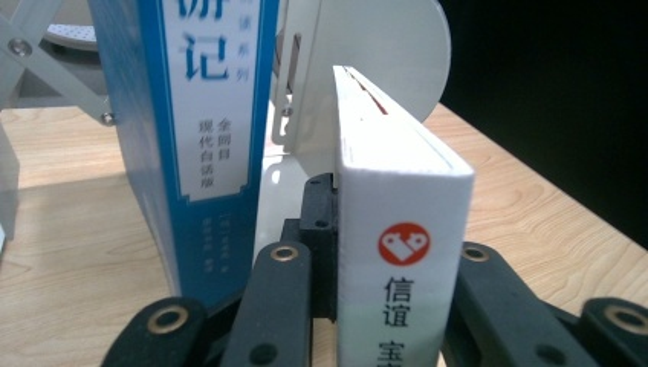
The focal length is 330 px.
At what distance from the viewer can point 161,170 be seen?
0.09 meters

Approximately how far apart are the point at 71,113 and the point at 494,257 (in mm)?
368

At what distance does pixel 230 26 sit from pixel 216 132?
0.03 meters

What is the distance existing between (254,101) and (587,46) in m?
0.92

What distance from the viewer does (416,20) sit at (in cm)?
17.3

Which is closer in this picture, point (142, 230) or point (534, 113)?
point (142, 230)

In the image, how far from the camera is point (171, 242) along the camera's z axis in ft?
0.34

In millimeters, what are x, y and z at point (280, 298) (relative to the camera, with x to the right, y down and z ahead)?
(-8, 21, 61)

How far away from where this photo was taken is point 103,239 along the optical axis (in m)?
0.21

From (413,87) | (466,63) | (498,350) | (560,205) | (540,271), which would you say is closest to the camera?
(498,350)

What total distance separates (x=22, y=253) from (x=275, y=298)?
0.724 feet

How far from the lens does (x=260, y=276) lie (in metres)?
0.07

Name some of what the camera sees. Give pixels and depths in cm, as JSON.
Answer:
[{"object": "white book", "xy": [401, 230], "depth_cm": 5.5}, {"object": "upright blue book", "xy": [199, 115], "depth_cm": 8.1}]

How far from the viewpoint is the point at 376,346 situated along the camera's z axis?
65 millimetres

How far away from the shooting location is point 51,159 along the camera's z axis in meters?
0.26

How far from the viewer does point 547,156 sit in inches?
30.97

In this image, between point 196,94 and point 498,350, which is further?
point 196,94

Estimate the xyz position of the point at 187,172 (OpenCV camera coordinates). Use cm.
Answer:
(-3.7, -0.3, 9.0)
